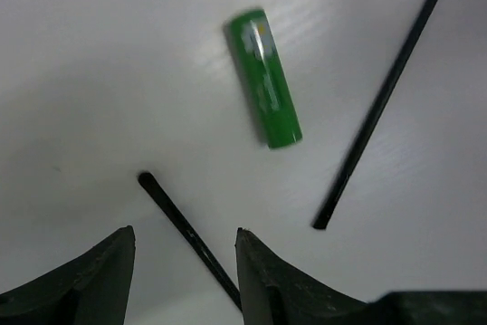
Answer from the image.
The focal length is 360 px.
To grasp the green tube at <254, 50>, the jaws have to slide right.
To be level with the green tube, the gripper must still advance 77 mm.
The axial distance from the jaws to the thin black stick at <320, 222> is 41 mm.
Relative to the gripper, the thin black stick at <320, 222> is on the right.
